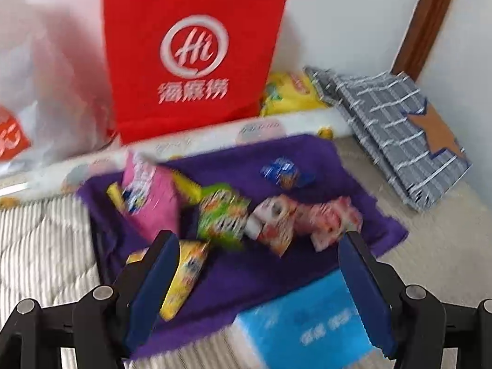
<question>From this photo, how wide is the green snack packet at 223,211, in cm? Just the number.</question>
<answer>5.0</answer>
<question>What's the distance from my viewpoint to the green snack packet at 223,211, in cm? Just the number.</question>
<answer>28.6</answer>
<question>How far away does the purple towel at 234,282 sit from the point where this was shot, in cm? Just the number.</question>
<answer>28.1</answer>
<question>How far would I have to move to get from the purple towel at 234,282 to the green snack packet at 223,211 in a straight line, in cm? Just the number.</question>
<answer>7.7</answer>
